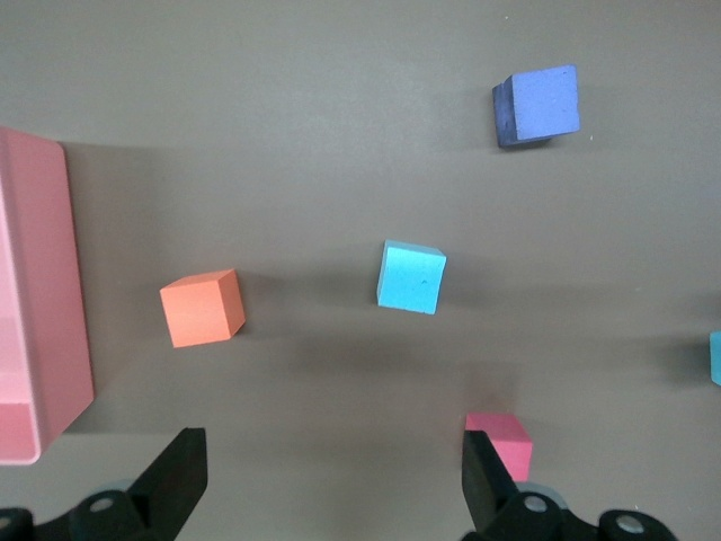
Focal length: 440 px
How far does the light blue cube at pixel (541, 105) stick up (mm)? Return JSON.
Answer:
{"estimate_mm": 60}
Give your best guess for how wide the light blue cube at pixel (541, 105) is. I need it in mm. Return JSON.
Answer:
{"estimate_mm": 74}
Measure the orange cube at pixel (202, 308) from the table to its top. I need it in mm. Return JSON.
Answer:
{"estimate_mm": 63}
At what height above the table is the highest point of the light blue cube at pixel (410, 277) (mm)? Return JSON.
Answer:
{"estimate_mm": 59}
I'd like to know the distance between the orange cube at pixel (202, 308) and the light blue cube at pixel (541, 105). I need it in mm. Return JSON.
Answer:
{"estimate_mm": 375}
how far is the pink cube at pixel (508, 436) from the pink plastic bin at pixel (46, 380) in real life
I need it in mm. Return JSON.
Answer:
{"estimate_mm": 480}
